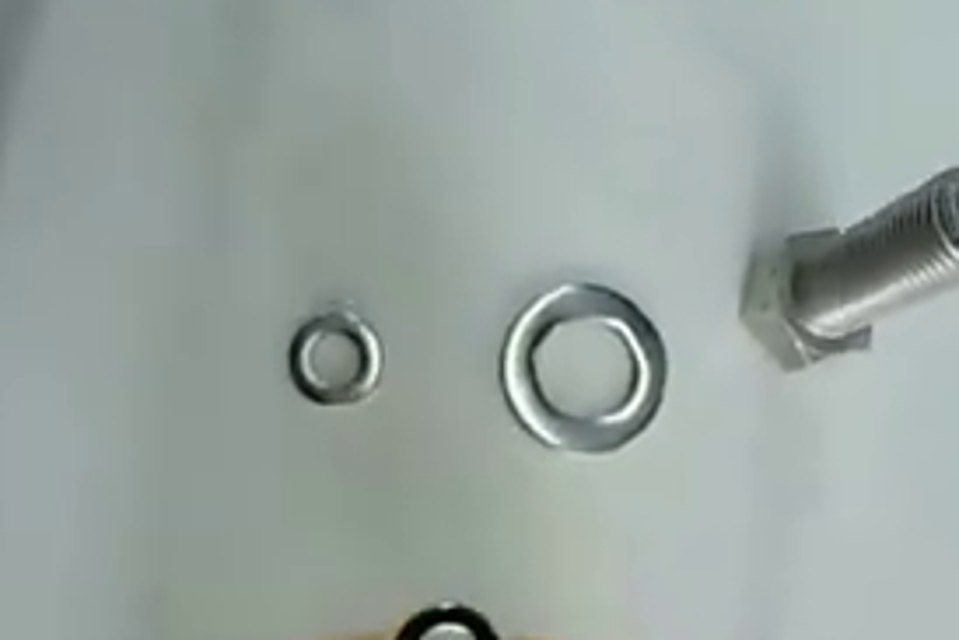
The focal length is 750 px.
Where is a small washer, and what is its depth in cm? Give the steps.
Location: (341, 323)
Edges: (308, 319), (361, 398)
Span in the image = √((361 - 308)² + (398 - 319)²) = 95 px
True span ≈ 1.9 cm
Depth = focal length × true span / span in the image = 750 × 1.9 / 95 = 15.0 cm
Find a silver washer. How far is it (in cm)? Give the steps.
Location: (575, 302)
Edges: (525, 311), (642, 428)
Span in the image = √((642 - 525)² + (428 - 311)²) = 165 px
True span ≈ 3.4 cm
Depth = focal length × true span / span in the image = 750 × 3.4 / 165 = 15.5 cm
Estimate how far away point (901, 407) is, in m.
0.15
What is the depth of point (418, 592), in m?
0.14
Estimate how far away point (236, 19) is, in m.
0.17
